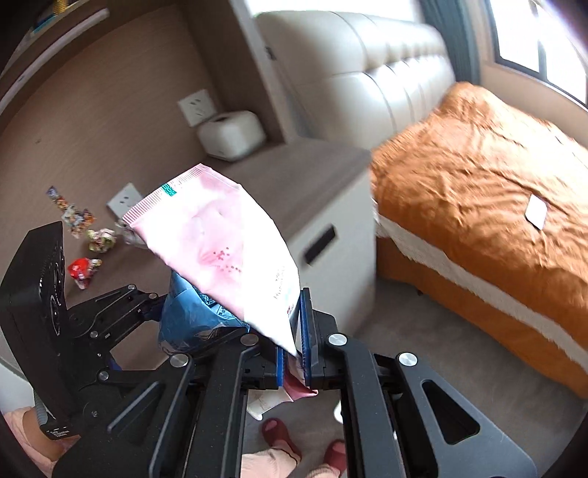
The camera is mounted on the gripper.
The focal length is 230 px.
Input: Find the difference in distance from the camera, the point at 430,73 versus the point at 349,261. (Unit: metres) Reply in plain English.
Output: The difference in camera distance, the point at 430,73 minus the point at 349,261, is 0.339 m.
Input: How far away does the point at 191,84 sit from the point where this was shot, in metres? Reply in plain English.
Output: In this image, the depth of the point at 191,84 is roughly 0.438 m.
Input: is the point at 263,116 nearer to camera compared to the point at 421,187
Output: Yes.
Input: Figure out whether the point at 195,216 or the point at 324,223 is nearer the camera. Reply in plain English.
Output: Between the point at 324,223 and the point at 195,216, the one more in the foreground is the point at 195,216.
